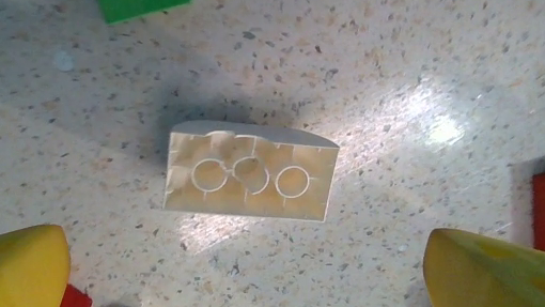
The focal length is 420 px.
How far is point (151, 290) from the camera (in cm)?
18.8
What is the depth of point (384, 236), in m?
0.20
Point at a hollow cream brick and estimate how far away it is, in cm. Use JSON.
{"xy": [250, 174], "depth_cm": 15.7}
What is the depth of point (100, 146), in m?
0.17
